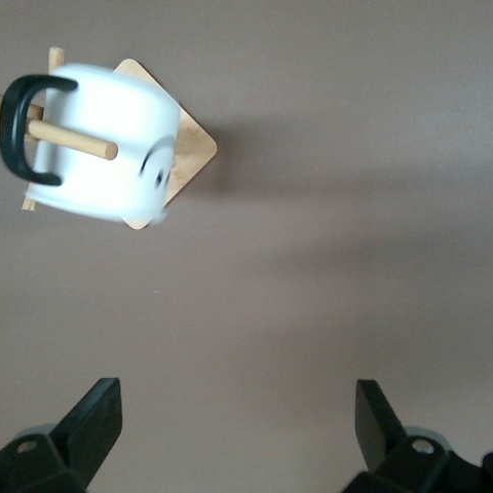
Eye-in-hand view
L/R of the handle at column 17, row 98 w.r.t. gripper - Left
the mug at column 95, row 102 left-right offset from the jaws - 3.5 in to the left
the mug depth along approach from the jaw tips - 3.2 in
fingertip approach distance the handle at column 17, row 98 - 2.4 in
gripper-frame up/down to the mug - 5.6 in up
